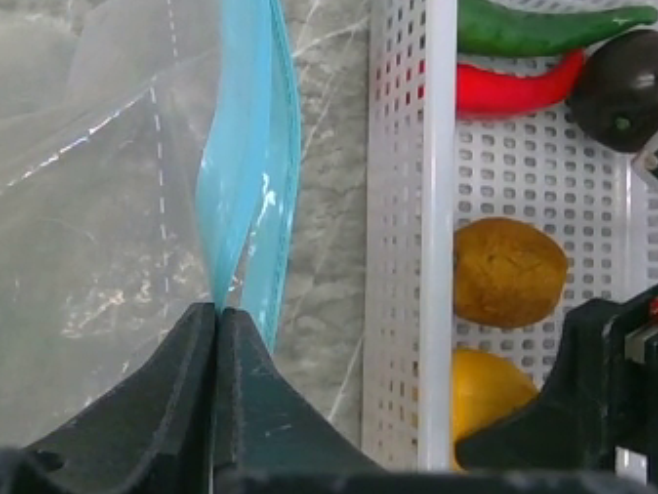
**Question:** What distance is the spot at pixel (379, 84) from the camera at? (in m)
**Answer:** It's 0.378 m away.

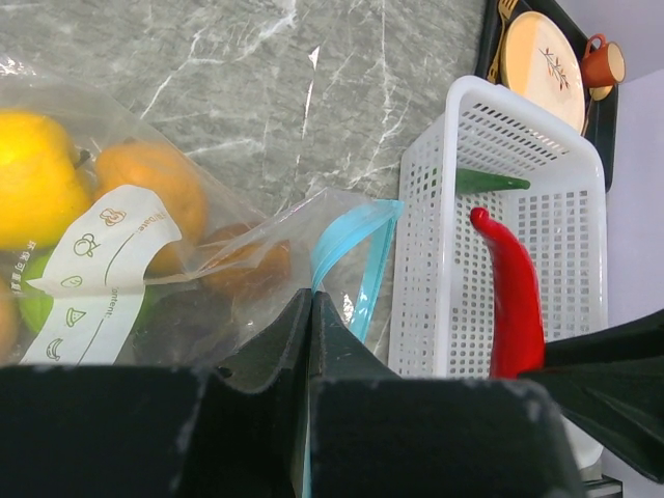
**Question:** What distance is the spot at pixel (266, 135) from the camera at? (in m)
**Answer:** It's 0.357 m away.

